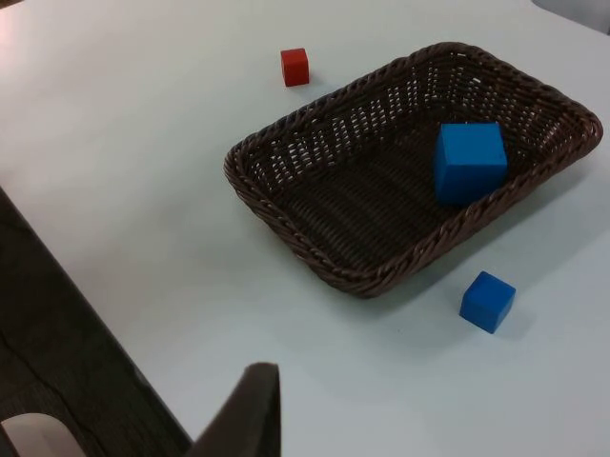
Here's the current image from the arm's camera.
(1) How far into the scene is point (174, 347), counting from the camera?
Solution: approx. 0.457 m
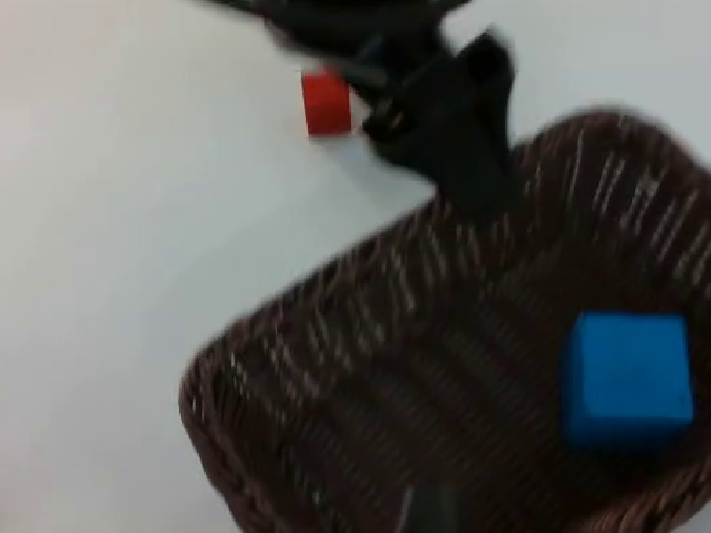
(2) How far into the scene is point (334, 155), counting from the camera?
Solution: approx. 0.549 m
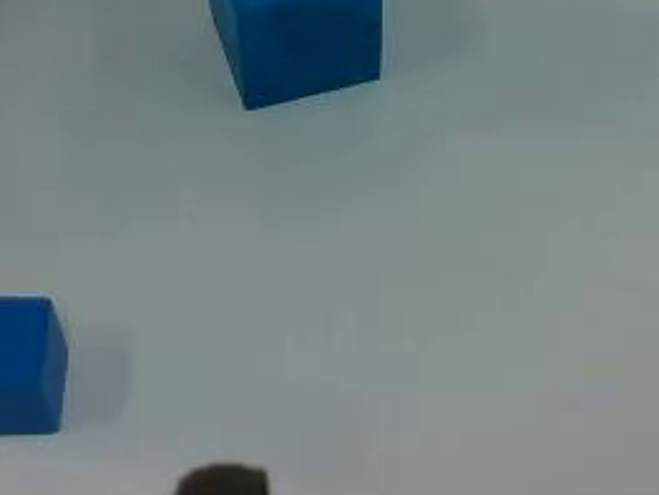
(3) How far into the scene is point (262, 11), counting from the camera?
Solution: approx. 0.481 m
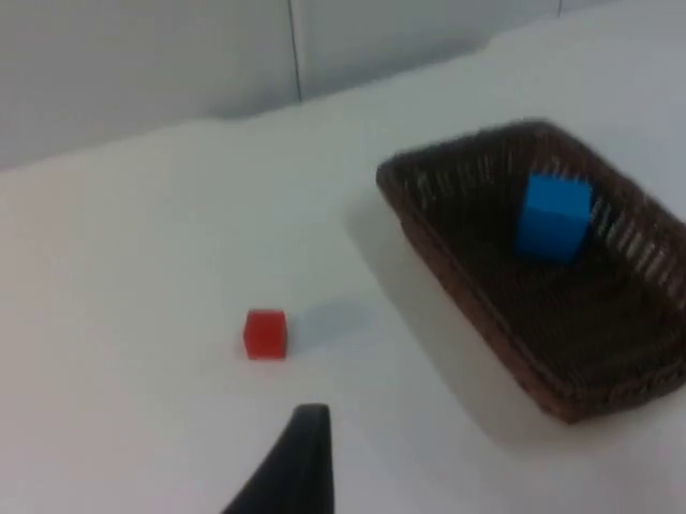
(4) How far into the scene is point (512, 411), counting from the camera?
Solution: approx. 0.472 m
